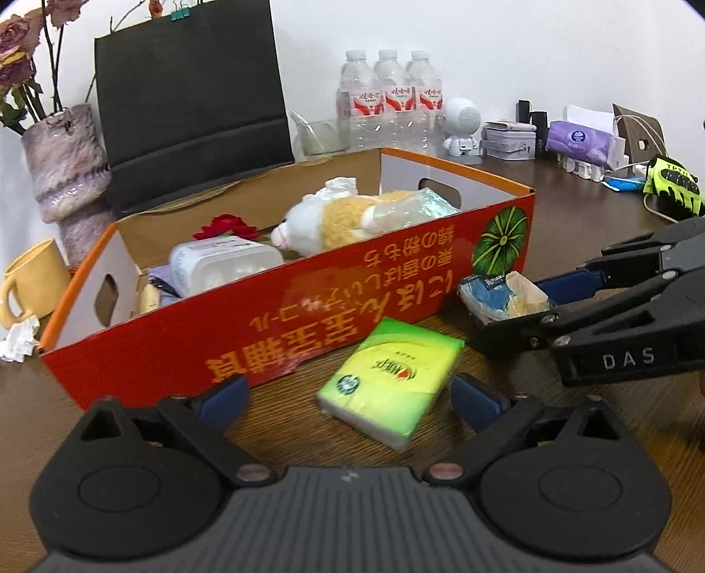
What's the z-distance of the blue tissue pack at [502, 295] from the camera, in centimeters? It's about 18.5 centimeters away.
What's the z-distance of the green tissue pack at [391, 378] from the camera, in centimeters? It's about 15.1 centimeters away.
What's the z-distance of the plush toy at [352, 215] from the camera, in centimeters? It's about 23.1 centimeters away.
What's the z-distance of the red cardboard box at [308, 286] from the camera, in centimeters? It's about 15.8 centimeters away.
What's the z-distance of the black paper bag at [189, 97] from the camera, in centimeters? It's about 33.3 centimeters away.
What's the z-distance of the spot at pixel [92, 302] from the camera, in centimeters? It's about 18.7 centimeters away.
